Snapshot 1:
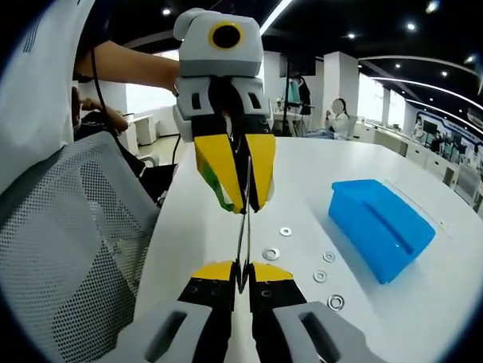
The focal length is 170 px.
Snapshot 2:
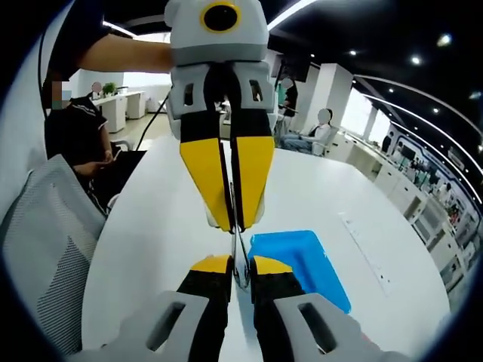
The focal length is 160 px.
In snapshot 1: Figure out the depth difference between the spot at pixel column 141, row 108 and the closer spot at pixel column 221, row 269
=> 359.5 centimetres
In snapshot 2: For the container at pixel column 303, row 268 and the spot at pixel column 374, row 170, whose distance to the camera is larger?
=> the spot at pixel column 374, row 170
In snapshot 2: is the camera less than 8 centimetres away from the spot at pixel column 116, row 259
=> no
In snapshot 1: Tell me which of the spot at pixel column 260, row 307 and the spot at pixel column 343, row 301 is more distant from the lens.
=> the spot at pixel column 343, row 301
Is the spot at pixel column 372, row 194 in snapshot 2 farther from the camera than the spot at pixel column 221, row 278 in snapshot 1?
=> yes
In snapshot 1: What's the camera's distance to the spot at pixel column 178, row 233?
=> 21.0 centimetres
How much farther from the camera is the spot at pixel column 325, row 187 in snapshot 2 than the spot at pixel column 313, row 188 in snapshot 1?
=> 21.4 centimetres
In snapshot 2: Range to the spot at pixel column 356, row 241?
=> 32.4 centimetres
